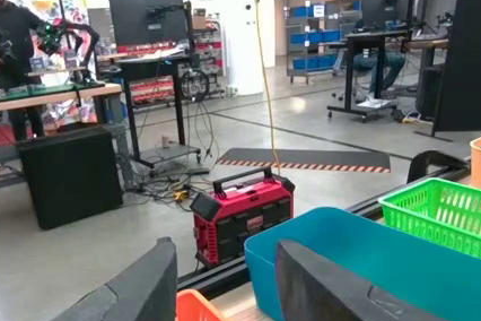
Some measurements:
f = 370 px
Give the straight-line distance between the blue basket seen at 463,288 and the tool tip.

28.4 cm

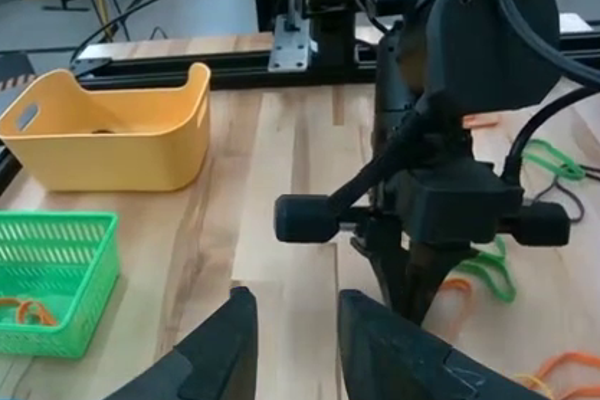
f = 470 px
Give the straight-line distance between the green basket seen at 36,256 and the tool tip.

36.4 cm

